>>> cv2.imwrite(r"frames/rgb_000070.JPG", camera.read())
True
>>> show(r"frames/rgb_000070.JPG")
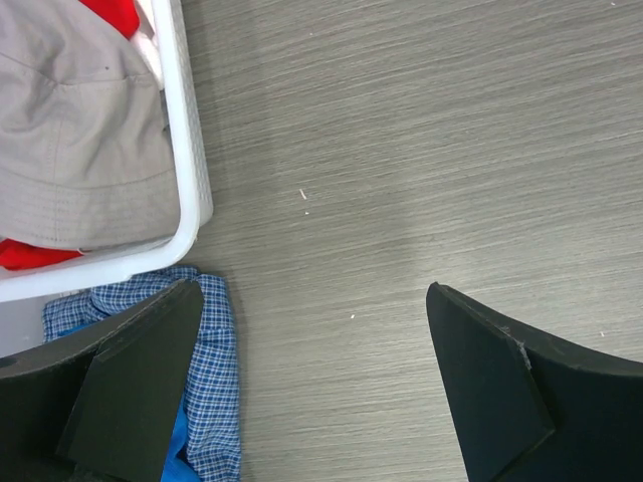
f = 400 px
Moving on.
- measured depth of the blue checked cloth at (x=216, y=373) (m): 0.335
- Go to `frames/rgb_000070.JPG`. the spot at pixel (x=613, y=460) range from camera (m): 0.061
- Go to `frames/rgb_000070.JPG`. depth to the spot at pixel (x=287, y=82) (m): 0.363
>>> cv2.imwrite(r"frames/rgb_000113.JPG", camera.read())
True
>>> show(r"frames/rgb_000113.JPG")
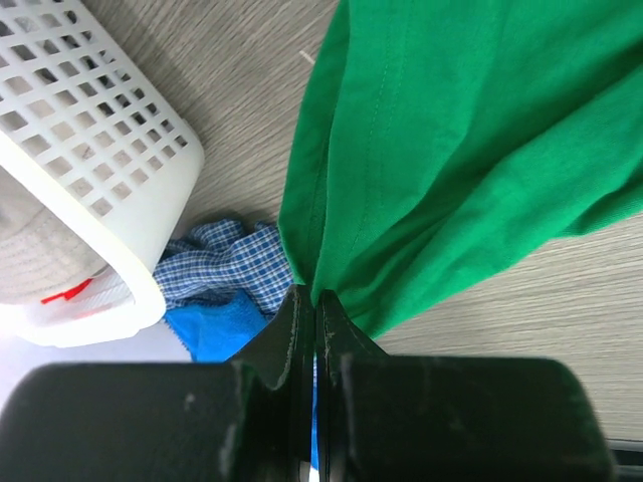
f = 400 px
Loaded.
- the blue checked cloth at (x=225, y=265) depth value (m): 0.247
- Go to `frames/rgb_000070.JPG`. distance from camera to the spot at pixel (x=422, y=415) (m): 0.345
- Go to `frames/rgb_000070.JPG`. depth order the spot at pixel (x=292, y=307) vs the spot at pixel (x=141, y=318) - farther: spot at pixel (x=292, y=307)
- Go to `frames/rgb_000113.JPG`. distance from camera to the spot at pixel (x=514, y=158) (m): 0.164
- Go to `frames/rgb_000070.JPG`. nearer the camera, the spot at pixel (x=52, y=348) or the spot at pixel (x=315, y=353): spot at pixel (x=52, y=348)
